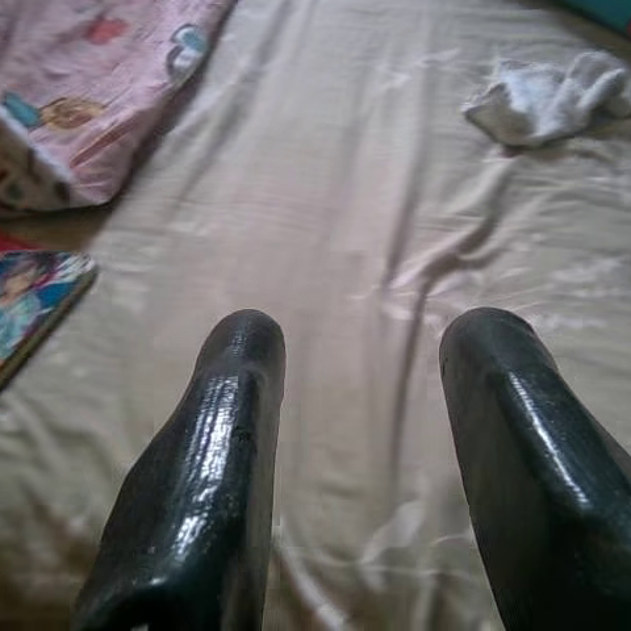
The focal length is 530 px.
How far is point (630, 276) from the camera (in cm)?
47.5
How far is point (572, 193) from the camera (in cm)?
54.3
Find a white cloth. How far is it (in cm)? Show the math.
Position in the image: (537, 104)
Endpoints: (463, 109), (629, 92)
Apparent span = sqrt((629 - 463)**2 + (109 - 92)**2) = 167 px
True span ~ 19.5 cm
Distance = focal length * true span / apparent span = 530 * 19.5 / 167 = 61.9 cm
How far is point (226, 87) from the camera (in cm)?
66.3
